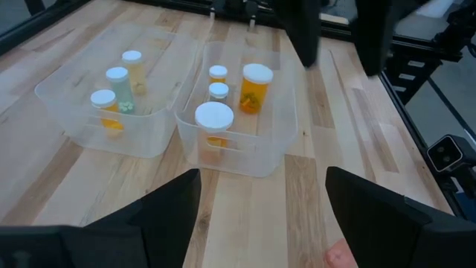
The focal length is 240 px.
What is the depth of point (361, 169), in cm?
35.0
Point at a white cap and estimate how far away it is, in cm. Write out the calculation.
Position in the image: (213, 114)
Endpoints: (195, 117), (233, 117)
Span in pixels = 233 − 195 = 38 px
Real span ≈ 4.4 cm
Depth = focal length × real span / span in pixels = 240 × 4.4 / 38 = 27.8 cm
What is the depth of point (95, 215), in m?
0.252
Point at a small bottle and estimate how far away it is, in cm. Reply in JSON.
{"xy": [132, 60], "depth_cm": 34.3}
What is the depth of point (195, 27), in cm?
58.4
